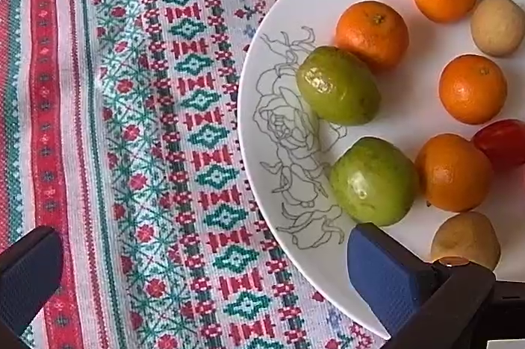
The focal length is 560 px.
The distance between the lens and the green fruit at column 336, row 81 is 21.0 cm.
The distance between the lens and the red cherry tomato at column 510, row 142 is 20.1 cm.
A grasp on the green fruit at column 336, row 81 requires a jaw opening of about 3.6 cm.
